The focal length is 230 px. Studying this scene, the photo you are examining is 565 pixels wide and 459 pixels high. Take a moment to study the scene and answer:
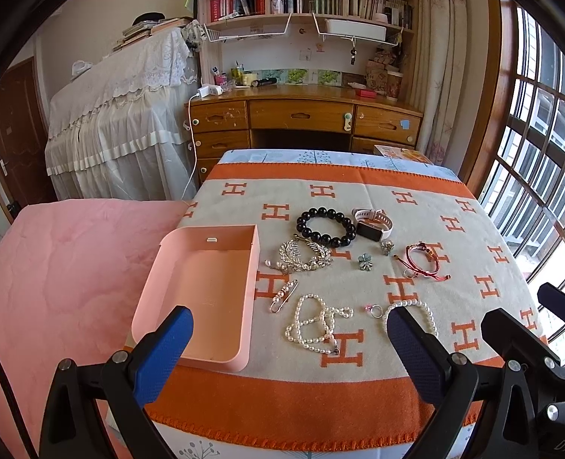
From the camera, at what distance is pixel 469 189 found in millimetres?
760

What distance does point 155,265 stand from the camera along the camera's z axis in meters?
0.260

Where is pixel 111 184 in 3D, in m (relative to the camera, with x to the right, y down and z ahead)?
(-1.123, -0.316, 1.188)

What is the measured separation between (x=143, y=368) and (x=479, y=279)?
1.390ft

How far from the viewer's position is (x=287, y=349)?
22.4 cm

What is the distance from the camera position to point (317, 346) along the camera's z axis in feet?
0.737

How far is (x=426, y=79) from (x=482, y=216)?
0.792 metres

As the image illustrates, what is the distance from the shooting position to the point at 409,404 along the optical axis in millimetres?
161

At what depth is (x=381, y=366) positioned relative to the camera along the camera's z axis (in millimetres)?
199

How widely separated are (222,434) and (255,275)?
19.8 cm

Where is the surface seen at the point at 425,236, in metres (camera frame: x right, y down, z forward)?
(0.244, 0.009, 0.342)

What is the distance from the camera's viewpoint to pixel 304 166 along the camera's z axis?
0.513m

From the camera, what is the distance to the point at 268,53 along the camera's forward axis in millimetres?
1176

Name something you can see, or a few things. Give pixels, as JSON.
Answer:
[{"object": "pearl bracelet", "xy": [419, 308]}]

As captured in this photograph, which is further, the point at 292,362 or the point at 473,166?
the point at 473,166

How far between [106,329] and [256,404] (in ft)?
1.276

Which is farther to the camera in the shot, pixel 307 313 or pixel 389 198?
pixel 389 198

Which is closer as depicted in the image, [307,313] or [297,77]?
[307,313]
